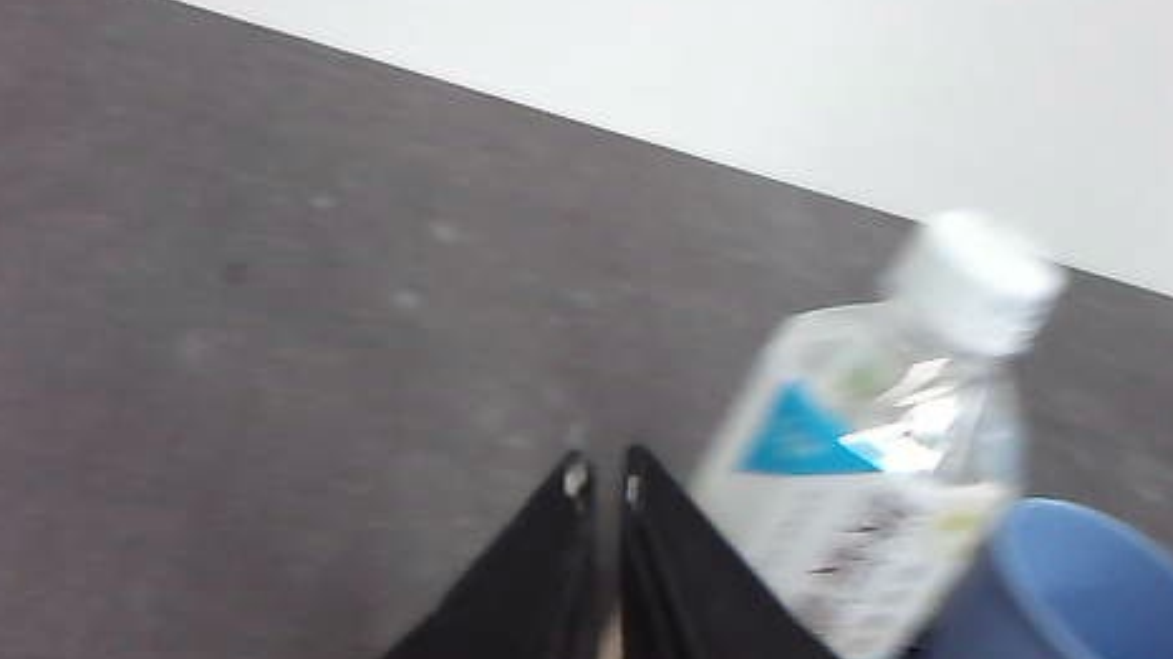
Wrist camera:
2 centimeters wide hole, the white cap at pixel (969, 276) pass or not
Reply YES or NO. NO.
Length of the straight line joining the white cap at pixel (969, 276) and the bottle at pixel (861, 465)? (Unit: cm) 4.6 centimeters.
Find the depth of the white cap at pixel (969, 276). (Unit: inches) 9.6 inches.
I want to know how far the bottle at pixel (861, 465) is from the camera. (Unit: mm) 243 millimeters.
